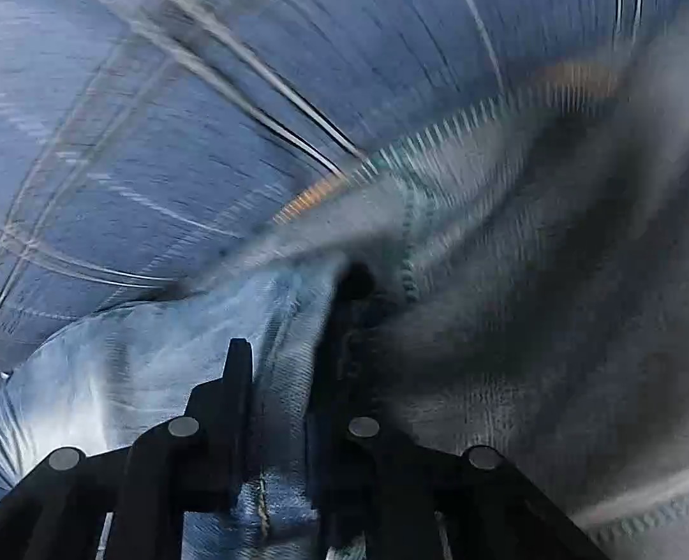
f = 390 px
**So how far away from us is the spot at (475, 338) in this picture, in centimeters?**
11.7

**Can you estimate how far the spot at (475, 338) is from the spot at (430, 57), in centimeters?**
8.8

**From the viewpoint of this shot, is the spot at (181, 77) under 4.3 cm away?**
Nope

